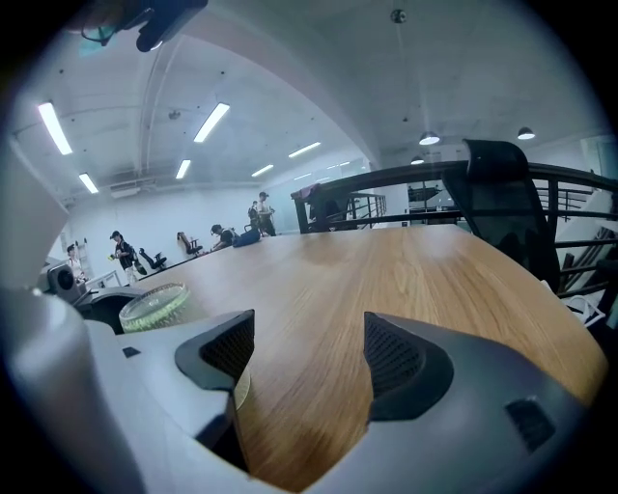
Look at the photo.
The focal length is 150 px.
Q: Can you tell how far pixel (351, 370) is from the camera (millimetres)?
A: about 100 mm
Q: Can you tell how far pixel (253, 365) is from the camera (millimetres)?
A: about 117 mm
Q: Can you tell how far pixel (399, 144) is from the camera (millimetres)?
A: about 3690 mm
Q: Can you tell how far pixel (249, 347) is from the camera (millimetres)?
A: about 75 mm
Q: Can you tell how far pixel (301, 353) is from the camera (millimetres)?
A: about 128 mm
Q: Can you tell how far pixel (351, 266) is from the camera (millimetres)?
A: about 313 mm
